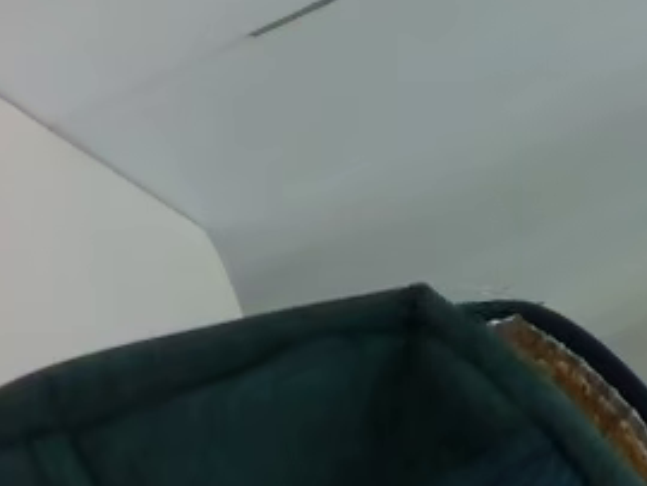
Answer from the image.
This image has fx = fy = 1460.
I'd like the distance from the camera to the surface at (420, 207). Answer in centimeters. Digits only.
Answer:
93.9
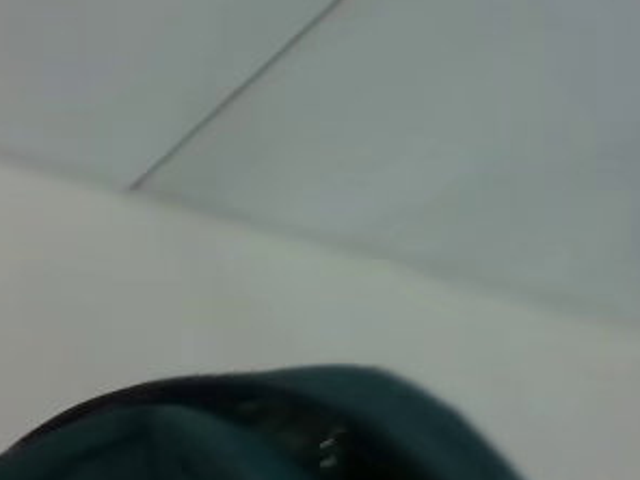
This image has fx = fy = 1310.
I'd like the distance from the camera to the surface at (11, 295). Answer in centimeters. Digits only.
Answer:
50.8
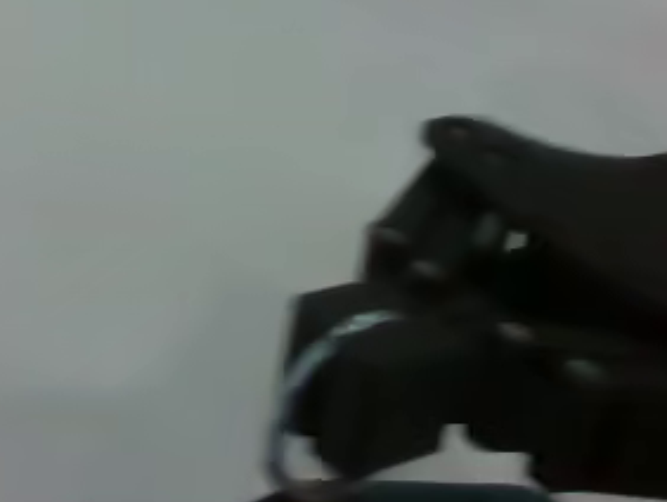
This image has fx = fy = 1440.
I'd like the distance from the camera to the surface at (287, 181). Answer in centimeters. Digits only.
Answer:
55.7
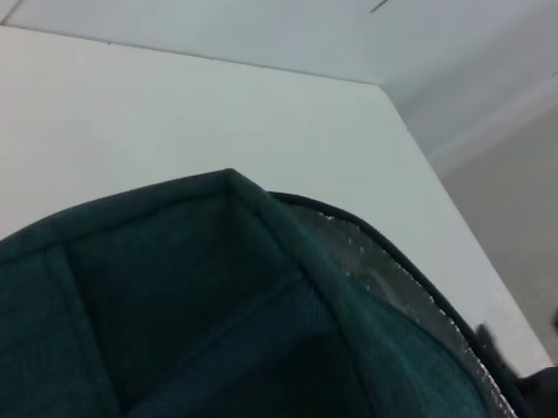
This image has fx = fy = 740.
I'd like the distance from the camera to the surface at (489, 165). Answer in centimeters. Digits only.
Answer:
157.9
